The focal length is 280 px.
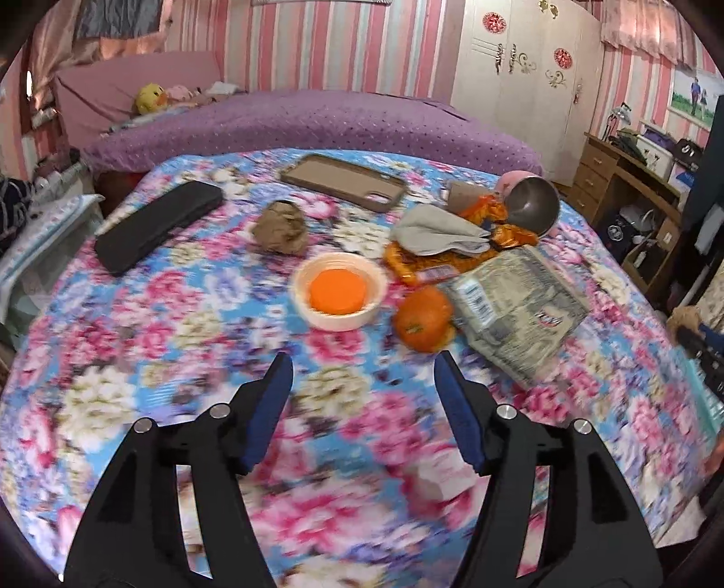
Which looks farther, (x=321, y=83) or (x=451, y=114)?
(x=321, y=83)

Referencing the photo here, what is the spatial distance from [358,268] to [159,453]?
0.532 feet

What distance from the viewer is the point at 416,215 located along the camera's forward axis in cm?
24.5

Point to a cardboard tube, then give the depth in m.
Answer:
[466,195], 0.242 m

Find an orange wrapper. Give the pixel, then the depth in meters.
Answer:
(407,267), 0.206 meters

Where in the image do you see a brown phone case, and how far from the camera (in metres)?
[344, 181], 0.313 metres

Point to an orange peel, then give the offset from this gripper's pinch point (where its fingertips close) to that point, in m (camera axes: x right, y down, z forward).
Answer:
[423, 319], offset (0.034, -0.017, 0.021)

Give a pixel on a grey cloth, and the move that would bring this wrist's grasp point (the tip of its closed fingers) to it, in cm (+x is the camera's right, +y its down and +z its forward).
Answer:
[441,235], offset (6.6, -7.8, 9.1)

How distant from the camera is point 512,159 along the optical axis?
851mm

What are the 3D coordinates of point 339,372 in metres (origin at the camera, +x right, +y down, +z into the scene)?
(-0.012, 0.046, 0.147)

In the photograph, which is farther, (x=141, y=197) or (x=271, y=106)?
(x=271, y=106)

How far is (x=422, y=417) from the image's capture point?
0.131 m

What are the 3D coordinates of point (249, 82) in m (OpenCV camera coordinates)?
(-1.123, -2.055, 2.062)

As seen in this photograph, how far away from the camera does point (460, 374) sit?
0.093m

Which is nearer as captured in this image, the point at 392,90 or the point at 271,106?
the point at 271,106

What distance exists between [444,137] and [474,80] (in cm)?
153.8

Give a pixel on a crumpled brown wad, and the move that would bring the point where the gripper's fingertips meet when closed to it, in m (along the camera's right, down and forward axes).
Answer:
[281, 226], offset (-0.058, -0.079, 0.062)

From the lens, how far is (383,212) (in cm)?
28.0

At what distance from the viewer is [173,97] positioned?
1.238 metres

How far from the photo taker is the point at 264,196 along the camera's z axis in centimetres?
27.8

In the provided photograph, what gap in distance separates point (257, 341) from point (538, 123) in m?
2.796

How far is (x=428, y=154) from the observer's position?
2.816 ft

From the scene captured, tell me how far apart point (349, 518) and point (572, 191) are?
255.0cm
